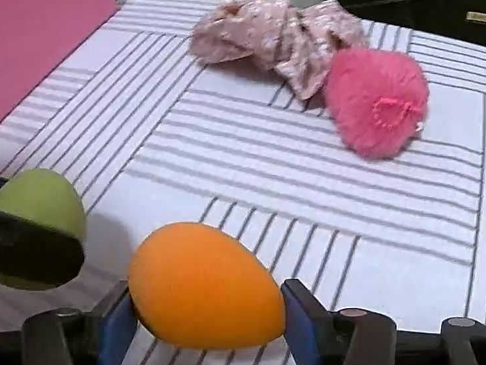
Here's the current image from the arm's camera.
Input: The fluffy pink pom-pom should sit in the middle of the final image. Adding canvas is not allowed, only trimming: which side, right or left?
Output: left
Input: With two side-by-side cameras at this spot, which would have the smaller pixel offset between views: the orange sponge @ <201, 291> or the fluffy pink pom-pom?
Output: the fluffy pink pom-pom
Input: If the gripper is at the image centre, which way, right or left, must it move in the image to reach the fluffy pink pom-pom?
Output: right
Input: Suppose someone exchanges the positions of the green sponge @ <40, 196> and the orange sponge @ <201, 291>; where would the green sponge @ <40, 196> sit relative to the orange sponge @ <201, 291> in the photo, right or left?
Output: right
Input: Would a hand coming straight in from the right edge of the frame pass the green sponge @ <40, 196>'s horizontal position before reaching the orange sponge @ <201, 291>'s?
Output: no
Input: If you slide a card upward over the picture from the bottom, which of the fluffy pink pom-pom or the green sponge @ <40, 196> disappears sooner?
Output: the green sponge
